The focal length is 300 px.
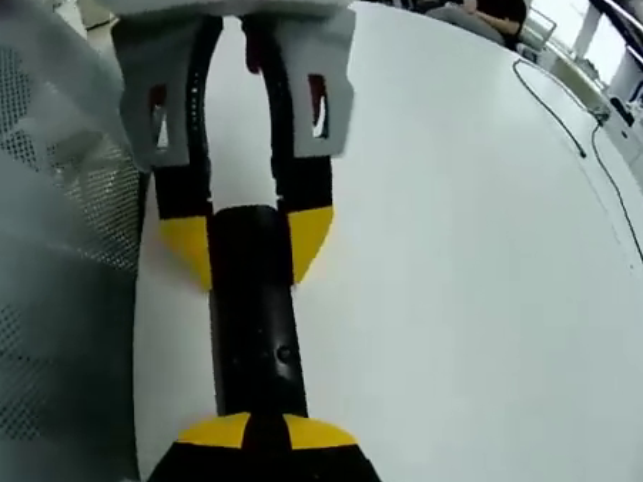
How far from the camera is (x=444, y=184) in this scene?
22.1 centimetres

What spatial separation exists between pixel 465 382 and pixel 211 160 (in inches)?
8.59

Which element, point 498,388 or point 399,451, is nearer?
point 399,451

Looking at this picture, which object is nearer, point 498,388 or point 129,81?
point 129,81

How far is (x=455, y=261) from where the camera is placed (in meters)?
0.186

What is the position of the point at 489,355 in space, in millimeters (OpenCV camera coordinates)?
(109, 66, 157)

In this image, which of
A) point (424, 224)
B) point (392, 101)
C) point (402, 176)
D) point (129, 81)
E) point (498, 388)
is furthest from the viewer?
point (392, 101)

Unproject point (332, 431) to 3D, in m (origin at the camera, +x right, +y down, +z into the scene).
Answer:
(0.006, 0.061, 0.083)

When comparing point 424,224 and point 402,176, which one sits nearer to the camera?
point 424,224

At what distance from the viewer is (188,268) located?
15.4cm

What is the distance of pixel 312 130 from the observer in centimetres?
11.3

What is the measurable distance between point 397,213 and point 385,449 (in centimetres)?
14.3

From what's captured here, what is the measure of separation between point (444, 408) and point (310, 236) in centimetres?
11.9

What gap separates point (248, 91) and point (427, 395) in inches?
10.77

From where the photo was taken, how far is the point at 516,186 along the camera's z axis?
0.247 metres

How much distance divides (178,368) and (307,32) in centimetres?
15.9

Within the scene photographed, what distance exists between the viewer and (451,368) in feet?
0.490

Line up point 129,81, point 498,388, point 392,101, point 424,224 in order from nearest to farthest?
point 129,81, point 498,388, point 424,224, point 392,101

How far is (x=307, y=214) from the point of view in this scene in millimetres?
127

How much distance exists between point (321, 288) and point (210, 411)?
86 mm

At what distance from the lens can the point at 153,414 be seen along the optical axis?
0.366ft

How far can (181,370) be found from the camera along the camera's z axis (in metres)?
0.126

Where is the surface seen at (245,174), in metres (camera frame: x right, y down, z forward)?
(-0.049, -0.045, 0.194)
